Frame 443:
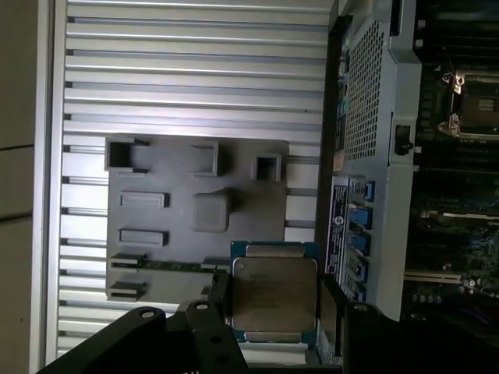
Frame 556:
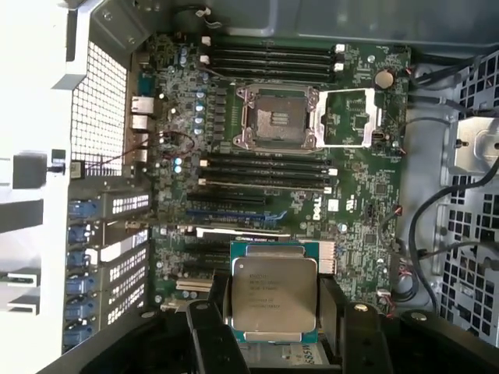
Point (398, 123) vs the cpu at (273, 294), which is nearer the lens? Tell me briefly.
That would be the cpu at (273, 294).
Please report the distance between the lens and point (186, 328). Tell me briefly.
Close to 4in.
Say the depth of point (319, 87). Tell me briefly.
Its depth is about 14in.
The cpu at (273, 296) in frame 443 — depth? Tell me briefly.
The depth is 6in.
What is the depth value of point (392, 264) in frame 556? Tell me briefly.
Approximately 14in.
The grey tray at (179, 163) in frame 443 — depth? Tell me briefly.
It's 15in away.
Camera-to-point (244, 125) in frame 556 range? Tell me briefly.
Maybe 14in.
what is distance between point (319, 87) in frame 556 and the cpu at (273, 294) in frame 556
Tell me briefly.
roughly 11in
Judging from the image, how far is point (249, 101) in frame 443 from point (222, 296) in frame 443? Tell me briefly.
roughly 11in
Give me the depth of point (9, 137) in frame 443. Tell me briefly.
Looks like 48in.
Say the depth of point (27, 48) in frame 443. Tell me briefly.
The camera is 48in from point (27, 48) in frame 443.
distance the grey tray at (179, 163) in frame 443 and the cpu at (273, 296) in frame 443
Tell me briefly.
About 10in apart.
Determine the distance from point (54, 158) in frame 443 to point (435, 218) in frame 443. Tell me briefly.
About 17in apart.
